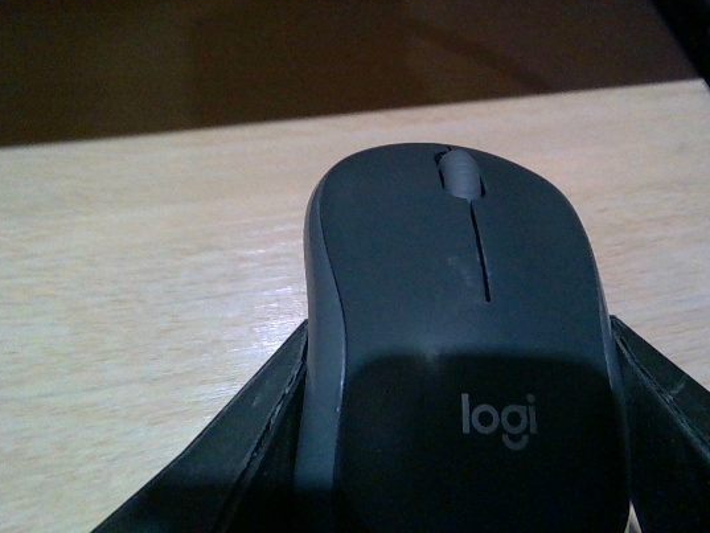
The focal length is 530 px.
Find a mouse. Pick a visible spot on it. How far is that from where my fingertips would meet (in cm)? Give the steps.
Where the fingertips would meet: at (455, 340), depth ≈ 10.0 cm
Mouse: at (464, 410), depth ≈ 7.6 cm
Ahead = object depth - fingertip depth = 7.6 - 10.0 = -2.4 cm
Right of the fingertips ≈ -0.1 cm
Down from the fingertips ≈ 0.5 cm
Straight-line distance = √(ahead² + right² + down²) = √((-2.4)² + (-0.1)² + 0.5²) = 2.5 cm
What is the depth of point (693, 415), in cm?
7.3
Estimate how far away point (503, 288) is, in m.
0.09
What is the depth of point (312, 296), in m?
0.09
